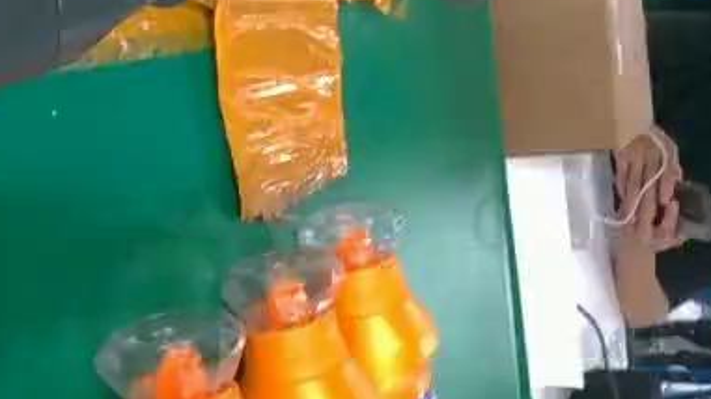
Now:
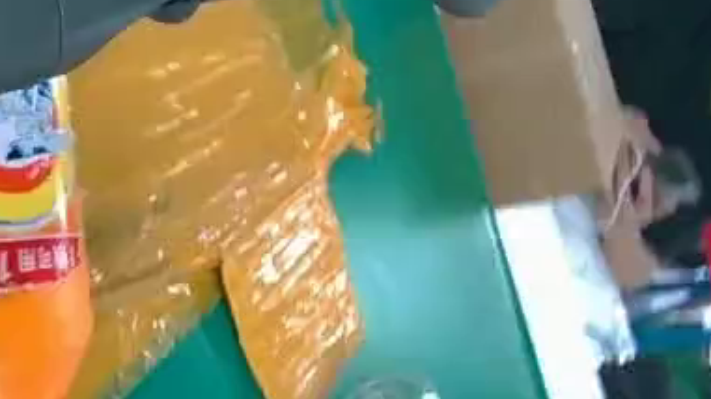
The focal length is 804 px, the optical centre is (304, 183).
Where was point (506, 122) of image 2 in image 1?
[533, 67]
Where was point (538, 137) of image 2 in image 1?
[562, 87]
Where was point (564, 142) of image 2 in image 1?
[587, 96]
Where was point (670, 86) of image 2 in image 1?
[707, 125]
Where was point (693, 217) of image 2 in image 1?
out of view
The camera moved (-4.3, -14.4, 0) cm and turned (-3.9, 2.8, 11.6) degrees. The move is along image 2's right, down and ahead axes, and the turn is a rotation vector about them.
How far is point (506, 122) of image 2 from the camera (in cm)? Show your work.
Same point in image 1: (533, 67)
Lens distortion: small
Corrected for the turn = (533, 67) rotated by (3.9, -2.8, -11.6) degrees = (461, -28)
Parallax in y = -28 - 122 = -150 px
Pixels from centre = -28 - 183 = -211 px
Depth = (focal length × move down - pixels from centre × move ahead) / parallax = (804 × (-14.4) - (-211) × 0) / (-150) = (-11577.6 - 0) / (-150) = -11577.6 / (-150) = 77.2 cm
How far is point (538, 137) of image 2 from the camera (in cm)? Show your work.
Same point in image 1: (562, 87)
Lens distortion: small
Corrected for the turn = (562, 87) rotated by (3.9, -2.8, -11.6) degrees = (493, -13)
Parallax in y = -13 - 137 = -150 px
Pixels from centre = -13 - 183 = -196 px
Depth = (focal length × move down - pixels from centre × move ahead) / parallax = (804 × (-14.4) - (-196) × 0) / (-150) = (-11577.6 - 0) / (-150) = -11577.6 / (-150) = 77.2 cm
